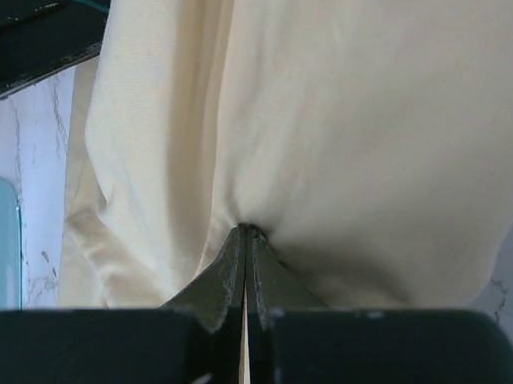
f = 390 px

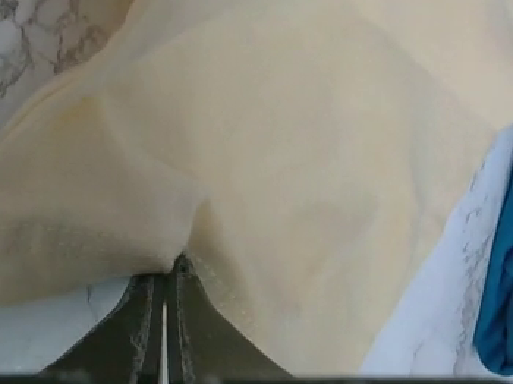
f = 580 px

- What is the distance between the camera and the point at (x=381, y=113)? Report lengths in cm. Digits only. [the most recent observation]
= 19.9
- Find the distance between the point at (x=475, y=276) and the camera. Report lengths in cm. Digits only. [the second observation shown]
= 29.5
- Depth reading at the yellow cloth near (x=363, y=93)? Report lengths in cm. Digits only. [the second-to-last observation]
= 11.4
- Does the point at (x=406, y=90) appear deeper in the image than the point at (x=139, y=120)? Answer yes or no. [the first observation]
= no
